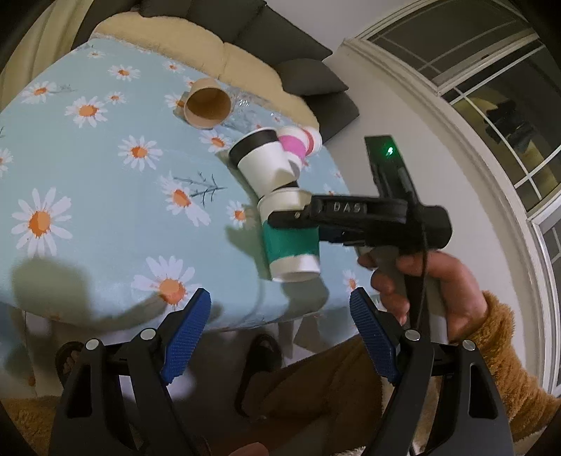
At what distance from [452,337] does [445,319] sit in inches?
0.78

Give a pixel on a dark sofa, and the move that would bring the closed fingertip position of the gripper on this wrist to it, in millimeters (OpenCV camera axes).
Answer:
(309, 81), offset (135, -793, 739)

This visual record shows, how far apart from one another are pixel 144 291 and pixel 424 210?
232mm

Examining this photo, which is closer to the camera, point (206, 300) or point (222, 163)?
point (206, 300)

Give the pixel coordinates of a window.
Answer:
[491, 88]

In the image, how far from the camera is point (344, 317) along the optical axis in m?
0.549

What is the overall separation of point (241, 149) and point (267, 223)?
10.9cm

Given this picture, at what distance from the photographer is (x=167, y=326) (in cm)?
7.8

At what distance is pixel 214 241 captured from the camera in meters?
0.212

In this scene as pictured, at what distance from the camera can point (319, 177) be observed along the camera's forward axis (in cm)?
50.8

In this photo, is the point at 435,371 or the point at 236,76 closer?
the point at 435,371

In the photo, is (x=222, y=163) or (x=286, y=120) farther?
(x=286, y=120)

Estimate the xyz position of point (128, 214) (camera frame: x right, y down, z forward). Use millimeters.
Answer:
(-134, -18, 154)

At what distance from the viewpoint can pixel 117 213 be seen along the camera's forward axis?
5.75 inches

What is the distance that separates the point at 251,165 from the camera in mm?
262

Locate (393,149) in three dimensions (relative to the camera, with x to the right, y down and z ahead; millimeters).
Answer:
(106, -81, 176)

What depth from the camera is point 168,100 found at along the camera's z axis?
25.6cm

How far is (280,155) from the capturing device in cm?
26.9

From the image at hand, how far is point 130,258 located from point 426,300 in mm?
253
